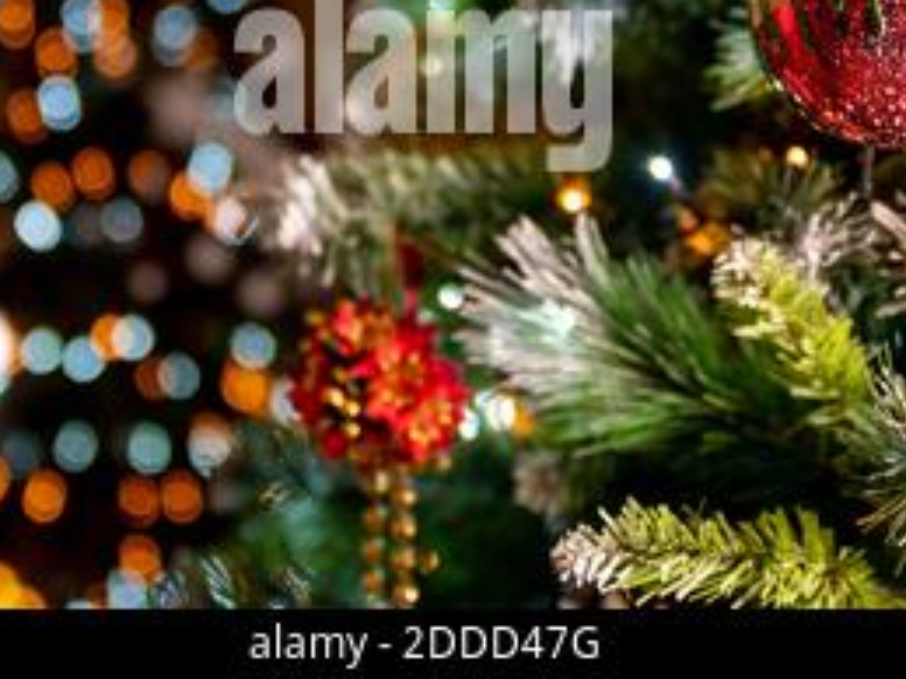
From where this photo was taken, how far away is the red glitter ornament at (x=897, y=5) (inches)? No need to be exact.
31 in, roughly.
How far does the camera sit from the green pine branch at (x=718, y=561) (inches)? No need to be exact.
Somewhere near 32 in.
